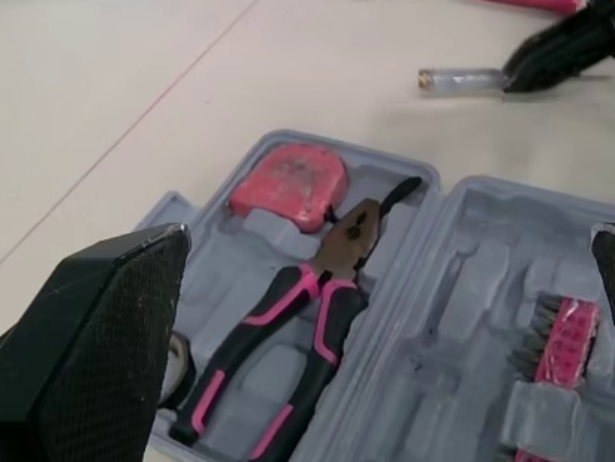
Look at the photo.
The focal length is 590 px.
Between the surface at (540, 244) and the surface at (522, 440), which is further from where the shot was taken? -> surface at (540, 244)
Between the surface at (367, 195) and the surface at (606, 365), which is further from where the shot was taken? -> surface at (367, 195)
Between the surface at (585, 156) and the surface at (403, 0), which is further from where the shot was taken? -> surface at (403, 0)
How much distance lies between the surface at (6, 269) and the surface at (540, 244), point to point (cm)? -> 30.9
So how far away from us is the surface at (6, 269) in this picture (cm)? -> 36.4
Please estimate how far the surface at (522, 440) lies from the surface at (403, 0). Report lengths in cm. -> 38.7
